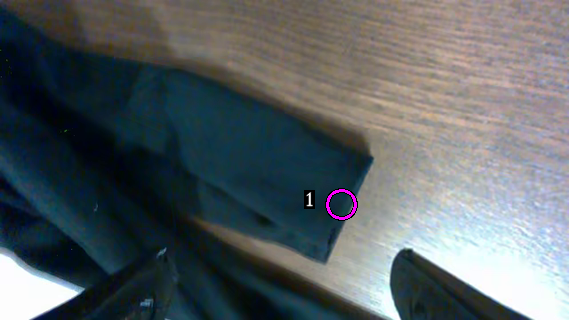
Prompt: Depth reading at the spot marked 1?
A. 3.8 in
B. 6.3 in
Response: B.

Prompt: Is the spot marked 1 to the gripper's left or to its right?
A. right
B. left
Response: A.

